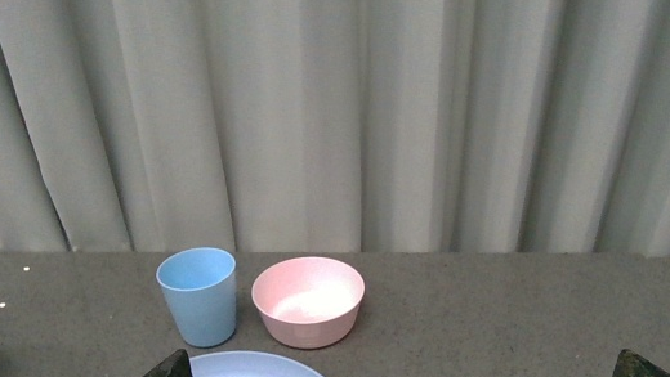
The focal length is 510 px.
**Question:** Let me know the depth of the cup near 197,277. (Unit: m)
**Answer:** 0.560 m

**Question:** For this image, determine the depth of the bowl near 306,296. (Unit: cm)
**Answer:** 60.9 cm

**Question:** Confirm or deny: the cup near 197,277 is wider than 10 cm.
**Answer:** no

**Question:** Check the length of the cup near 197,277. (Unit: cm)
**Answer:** 10.5 cm

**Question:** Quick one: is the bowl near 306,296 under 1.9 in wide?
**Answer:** no

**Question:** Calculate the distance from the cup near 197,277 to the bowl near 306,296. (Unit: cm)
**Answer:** 12.7 cm

